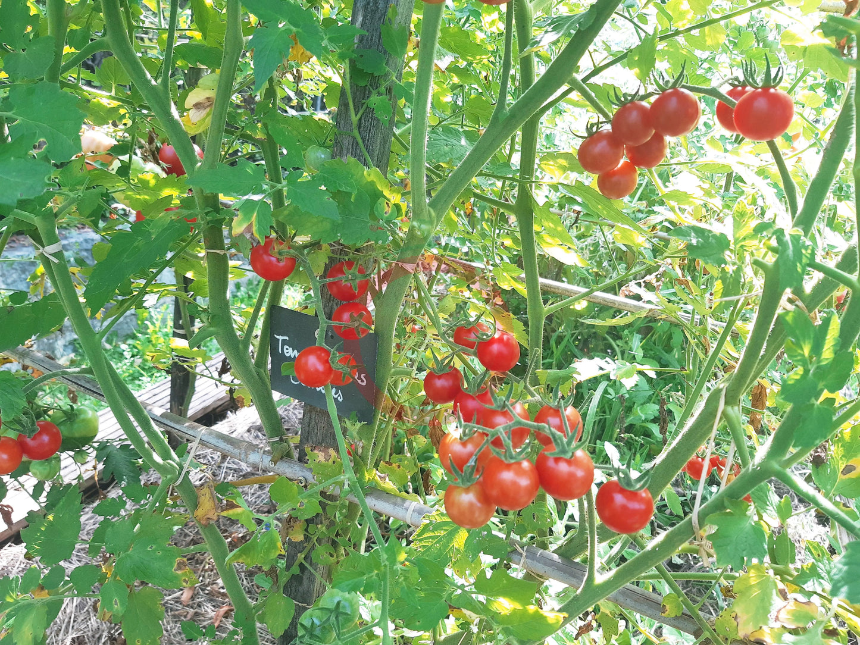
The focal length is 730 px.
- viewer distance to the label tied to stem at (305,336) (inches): 20.3
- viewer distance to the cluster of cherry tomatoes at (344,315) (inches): 18.5
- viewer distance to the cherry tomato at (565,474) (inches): 13.2
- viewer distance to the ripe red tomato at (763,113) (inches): 13.6
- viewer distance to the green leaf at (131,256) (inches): 16.8
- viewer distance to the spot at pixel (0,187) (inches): 12.1
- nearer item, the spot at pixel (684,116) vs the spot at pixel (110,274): spot at pixel (684,116)
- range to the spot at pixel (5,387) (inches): 18.0
